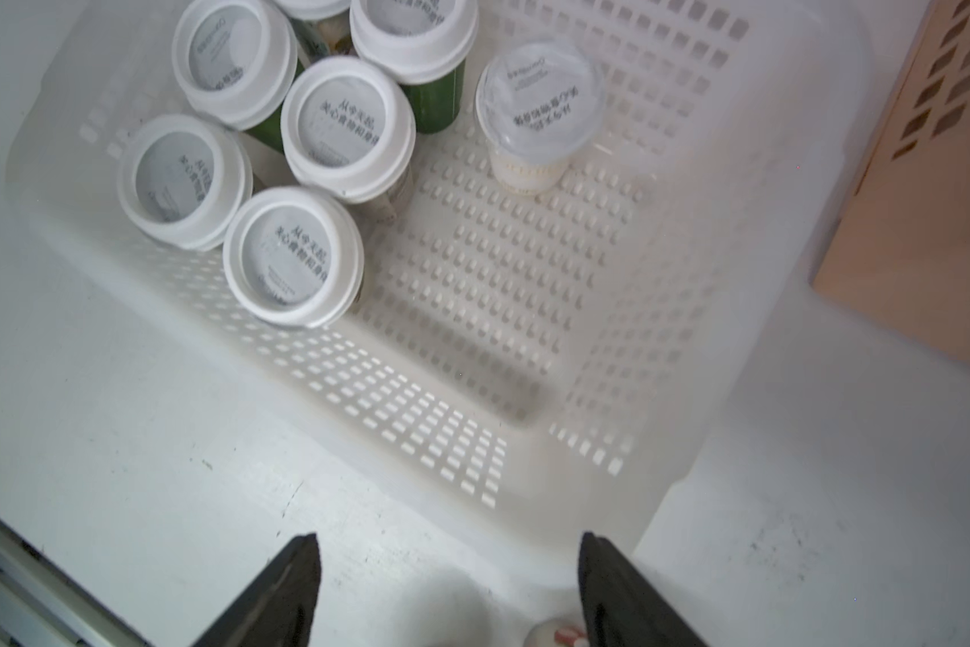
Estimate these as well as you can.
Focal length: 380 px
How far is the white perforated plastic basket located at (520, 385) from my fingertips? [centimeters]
17.2 centimeters
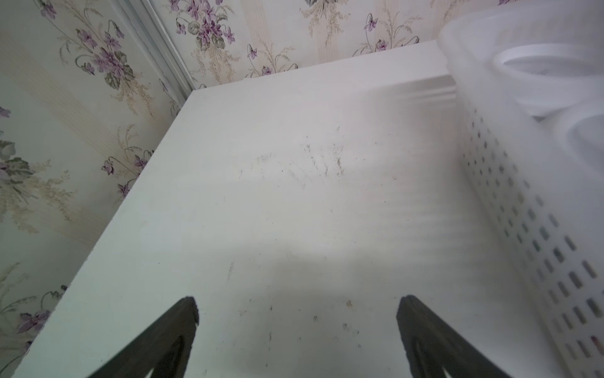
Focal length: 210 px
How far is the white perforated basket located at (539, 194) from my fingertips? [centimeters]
10.3 centimeters
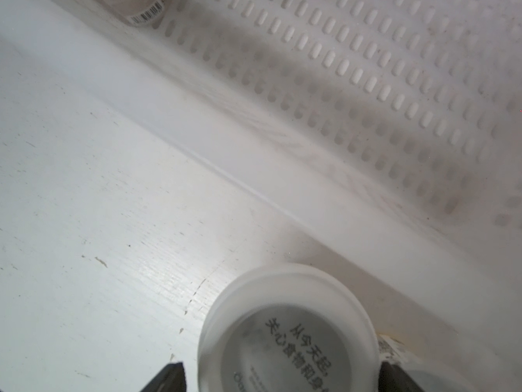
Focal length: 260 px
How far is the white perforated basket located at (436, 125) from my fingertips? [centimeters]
15.6 centimeters
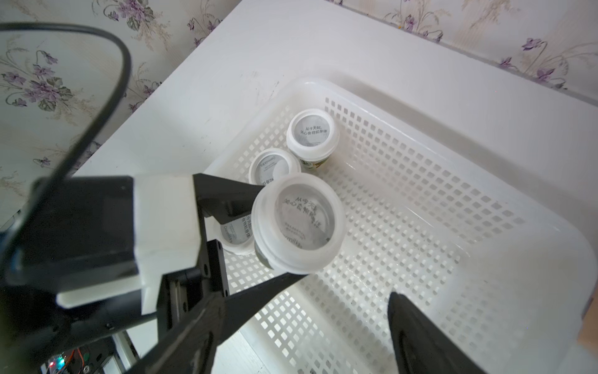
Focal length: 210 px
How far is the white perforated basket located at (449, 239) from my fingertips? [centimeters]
27.8 centimeters
